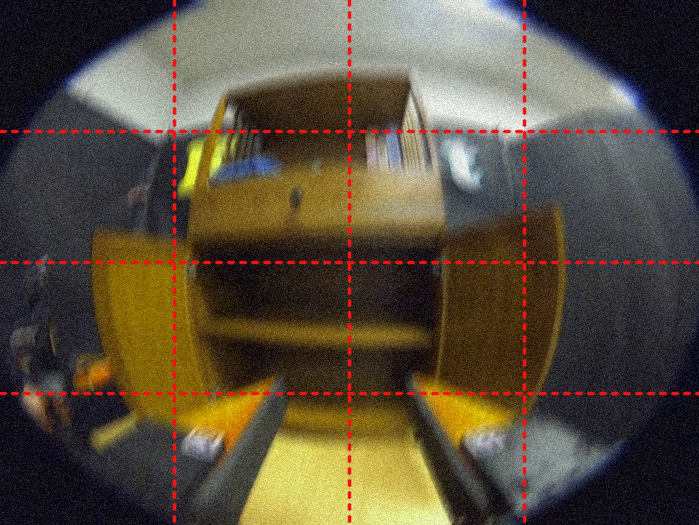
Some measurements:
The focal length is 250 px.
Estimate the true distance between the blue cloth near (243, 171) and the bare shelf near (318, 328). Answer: 45 cm
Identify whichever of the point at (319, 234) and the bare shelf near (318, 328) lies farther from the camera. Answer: The bare shelf near (318, 328)
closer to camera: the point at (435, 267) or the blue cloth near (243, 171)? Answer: The point at (435, 267)
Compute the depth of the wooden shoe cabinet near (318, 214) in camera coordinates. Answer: 44 cm
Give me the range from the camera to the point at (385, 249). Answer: 83 cm
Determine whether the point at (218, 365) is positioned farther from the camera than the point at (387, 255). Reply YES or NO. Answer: NO
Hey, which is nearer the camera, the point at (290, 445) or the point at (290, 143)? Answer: The point at (290, 445)
